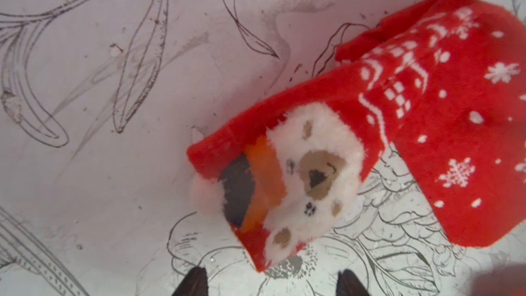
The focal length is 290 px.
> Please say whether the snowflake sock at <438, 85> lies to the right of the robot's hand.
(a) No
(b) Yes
b
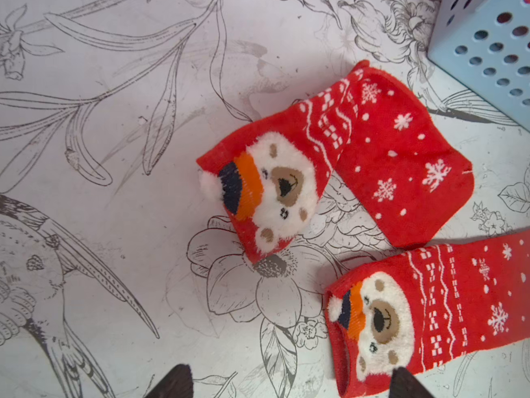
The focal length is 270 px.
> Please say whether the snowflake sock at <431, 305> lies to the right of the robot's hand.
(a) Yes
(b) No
a
